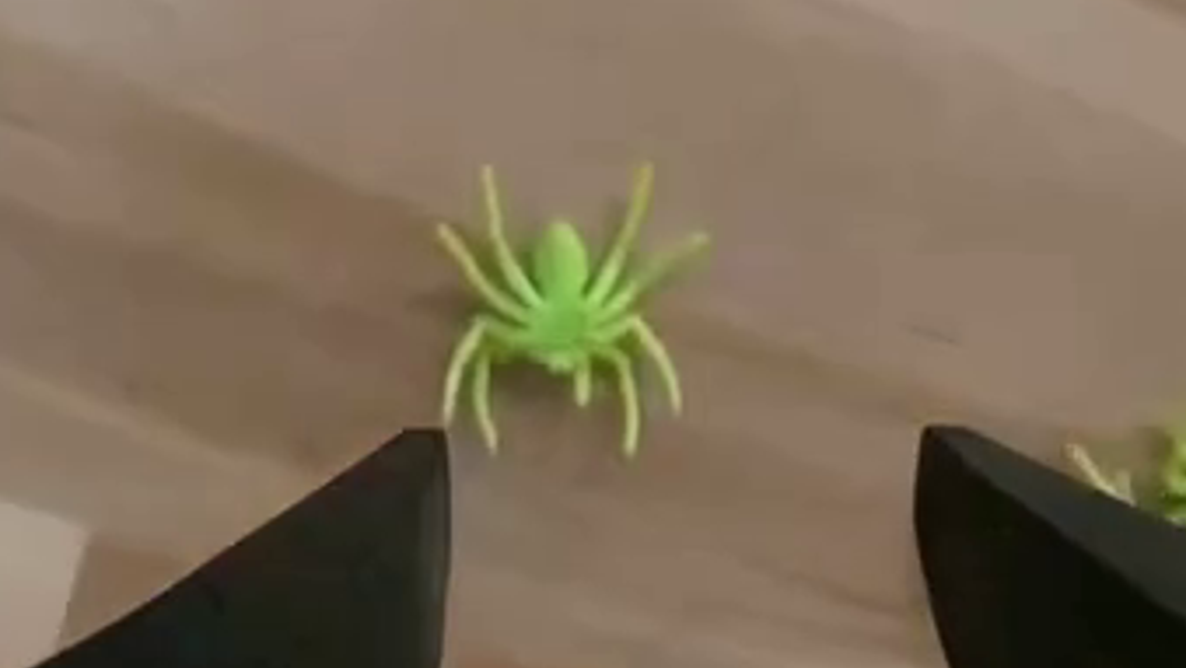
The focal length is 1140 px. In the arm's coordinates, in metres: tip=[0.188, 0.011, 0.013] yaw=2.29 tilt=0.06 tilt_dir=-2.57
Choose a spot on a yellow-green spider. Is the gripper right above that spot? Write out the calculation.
Yellow-green spider: at (565, 299)
Where the gripper would land: (678, 367)
Error right in the image: about -0.013 m
Error up in the image: about 0.010 m
Image right, in the arm's axes = (cos(yaw), sin(yaw)) = (cos(2.29), sin(2.29)) = (-0.659, 0.752)
Image up, in the arm's axes = (-sin(yaw), cos(yaw)) = (-0.752, -0.659)
Move = error right * image right + error up * image up = -0.013 * (-0.659, 0.752) + 0.010 * (-0.752, -0.659) = (0.001, -0.016) m
Goal = tip + move = (0.188, 0.011) + (0.001, -0.016) = (0.189, -0.005) m
Length of the move = sqrt(0.001^2 + (-0.016)^2) = 0.016 m
Lined up (within 0.02 m)? 0.016 < 0.02, so yes
